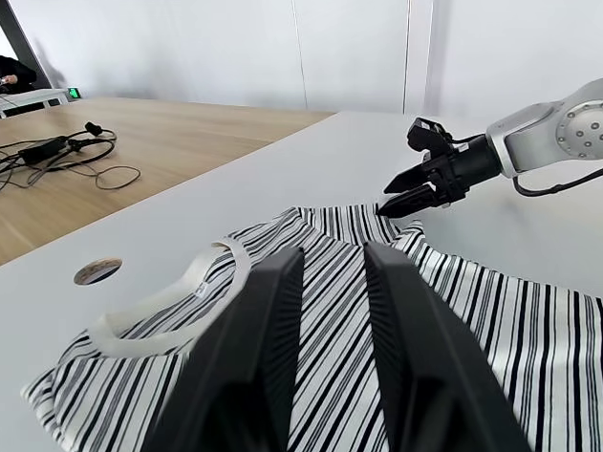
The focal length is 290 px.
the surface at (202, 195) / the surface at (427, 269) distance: 36.8 cm
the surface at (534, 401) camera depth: 18.0 cm
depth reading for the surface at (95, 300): 31.4 cm
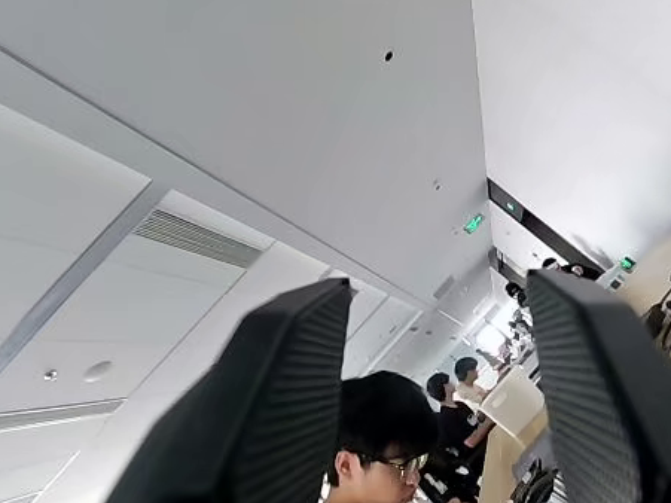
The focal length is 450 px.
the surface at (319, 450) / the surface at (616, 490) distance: 4.8 cm
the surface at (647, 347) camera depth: 6.1 cm
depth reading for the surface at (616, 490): 5.5 cm
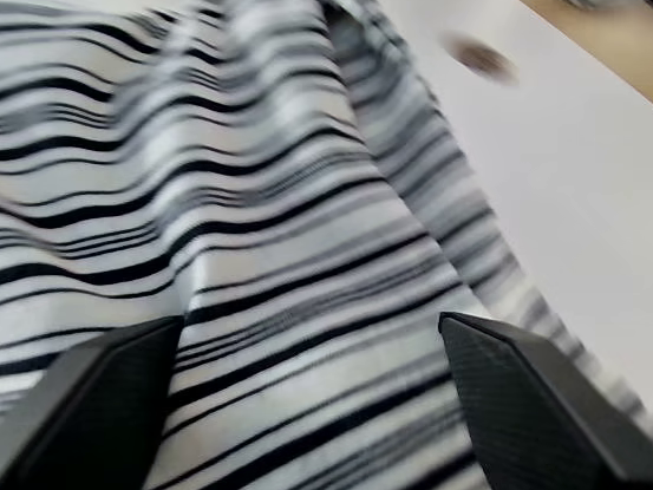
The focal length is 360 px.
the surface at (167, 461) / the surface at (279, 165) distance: 9.2 cm
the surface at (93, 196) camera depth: 11.5 cm
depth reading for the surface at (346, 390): 8.9 cm
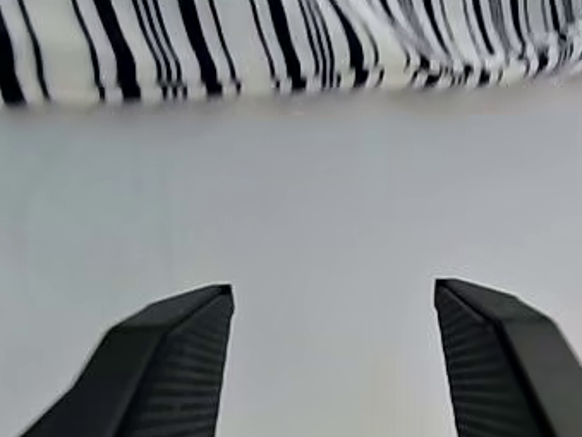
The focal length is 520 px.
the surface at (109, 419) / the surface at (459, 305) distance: 5.4 cm
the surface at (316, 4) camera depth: 15.2 cm
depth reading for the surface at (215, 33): 14.3 cm
